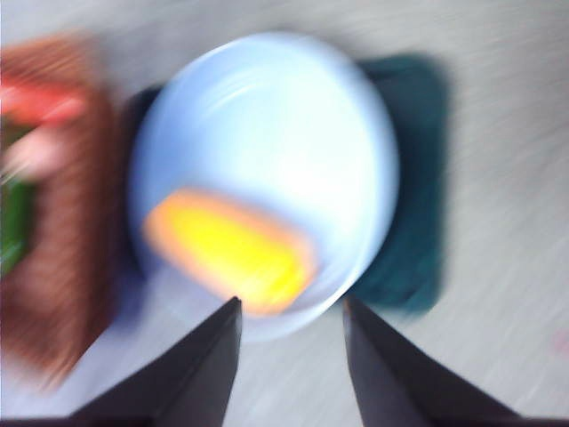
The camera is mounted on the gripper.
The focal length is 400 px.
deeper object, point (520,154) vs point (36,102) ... point (36,102)
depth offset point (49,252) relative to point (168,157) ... 9.1 cm
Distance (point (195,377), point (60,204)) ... 38.8 cm
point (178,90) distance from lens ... 30.2 cm
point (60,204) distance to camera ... 40.2 cm
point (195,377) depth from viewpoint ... 8.0 cm
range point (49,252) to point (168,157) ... 19.3 cm
